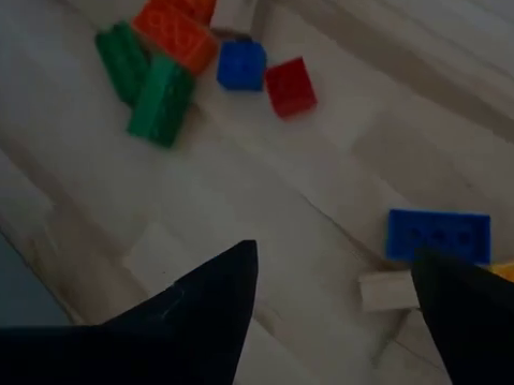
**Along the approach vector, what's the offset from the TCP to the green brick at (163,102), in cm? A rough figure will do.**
17

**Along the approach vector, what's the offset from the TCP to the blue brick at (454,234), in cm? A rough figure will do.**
11

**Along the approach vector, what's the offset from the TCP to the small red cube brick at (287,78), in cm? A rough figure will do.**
17

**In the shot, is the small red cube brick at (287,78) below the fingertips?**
no

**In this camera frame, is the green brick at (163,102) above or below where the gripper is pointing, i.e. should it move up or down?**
up

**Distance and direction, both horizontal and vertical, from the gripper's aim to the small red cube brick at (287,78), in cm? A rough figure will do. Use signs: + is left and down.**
[3, -5]

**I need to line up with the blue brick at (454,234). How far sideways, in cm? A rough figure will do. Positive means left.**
-9

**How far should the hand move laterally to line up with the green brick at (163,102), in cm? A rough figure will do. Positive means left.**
12

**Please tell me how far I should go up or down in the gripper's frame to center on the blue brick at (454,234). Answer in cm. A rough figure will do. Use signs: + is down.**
5

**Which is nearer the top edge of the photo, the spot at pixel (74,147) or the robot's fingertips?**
the spot at pixel (74,147)

